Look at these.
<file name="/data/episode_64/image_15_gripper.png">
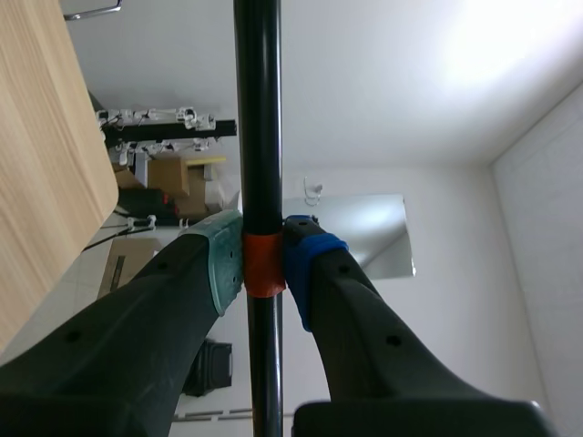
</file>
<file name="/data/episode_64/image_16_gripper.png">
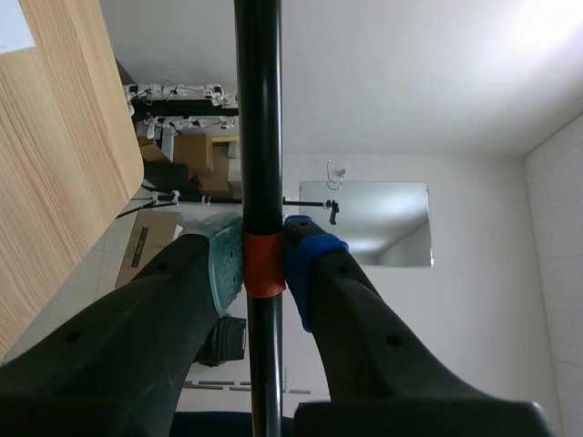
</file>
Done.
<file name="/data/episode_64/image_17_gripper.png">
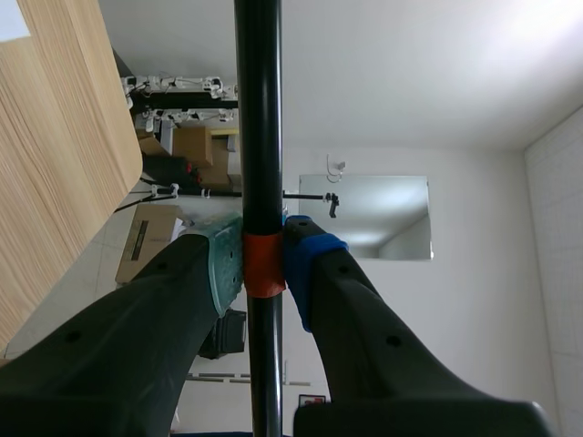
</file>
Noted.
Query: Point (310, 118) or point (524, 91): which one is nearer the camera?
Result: point (524, 91)
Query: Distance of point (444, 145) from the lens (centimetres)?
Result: about 253 centimeters
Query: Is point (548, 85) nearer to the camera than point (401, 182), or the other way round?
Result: point (548, 85)
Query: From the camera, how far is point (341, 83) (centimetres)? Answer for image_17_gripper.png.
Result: about 192 centimeters
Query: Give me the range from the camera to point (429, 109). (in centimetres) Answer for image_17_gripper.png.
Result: about 211 centimeters
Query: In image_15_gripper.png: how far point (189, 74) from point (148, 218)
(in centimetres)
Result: about 70 centimeters
